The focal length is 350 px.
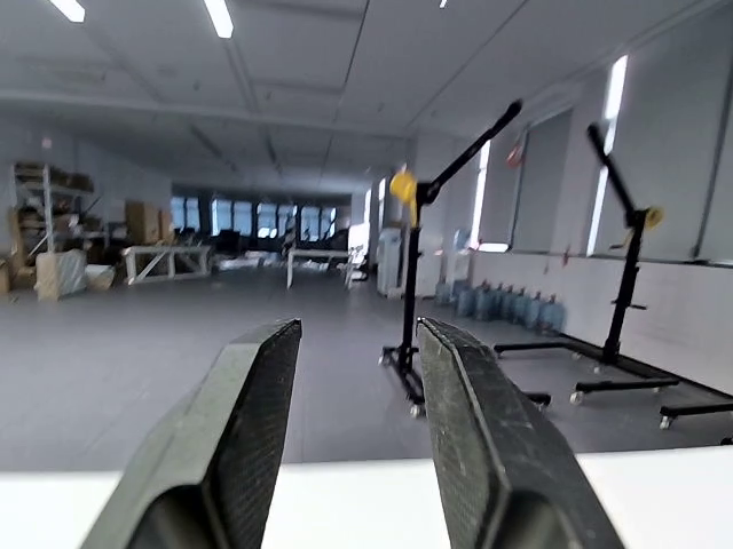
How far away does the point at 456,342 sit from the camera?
77 millimetres

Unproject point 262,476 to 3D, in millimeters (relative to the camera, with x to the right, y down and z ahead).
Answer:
(-21, 36, 71)

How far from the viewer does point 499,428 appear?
0.059 metres

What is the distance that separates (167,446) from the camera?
0.055 m

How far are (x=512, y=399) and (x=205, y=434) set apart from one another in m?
0.054

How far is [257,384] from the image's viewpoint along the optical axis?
6.8 cm

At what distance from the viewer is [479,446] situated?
0.058m

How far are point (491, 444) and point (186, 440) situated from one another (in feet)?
0.162

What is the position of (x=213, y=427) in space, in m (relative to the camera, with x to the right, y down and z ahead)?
(-0.025, 0.021, 0.058)

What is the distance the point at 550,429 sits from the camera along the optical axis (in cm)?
6.0

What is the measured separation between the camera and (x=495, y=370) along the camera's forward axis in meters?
0.070

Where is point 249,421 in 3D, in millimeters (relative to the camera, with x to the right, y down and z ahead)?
(-22, 23, 65)

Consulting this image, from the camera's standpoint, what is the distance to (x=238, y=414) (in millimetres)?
61

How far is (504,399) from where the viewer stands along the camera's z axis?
0.211ft
